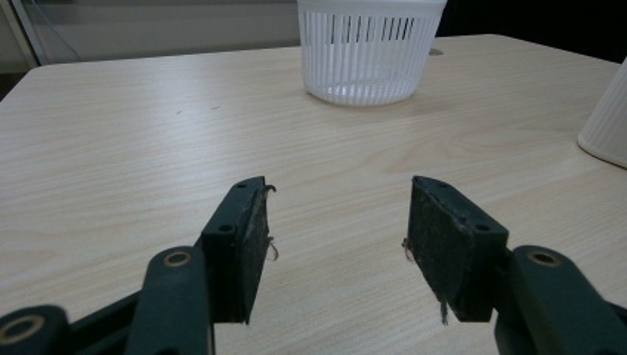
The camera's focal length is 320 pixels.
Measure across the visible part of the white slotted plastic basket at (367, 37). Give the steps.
Physical size ≈ 12.1 cm
Edge pixels: (302, 52), (428, 52)
Size in pixels = 428 − 302 = 126 px
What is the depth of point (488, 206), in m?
0.205
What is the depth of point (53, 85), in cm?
34.6
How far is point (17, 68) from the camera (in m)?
1.264
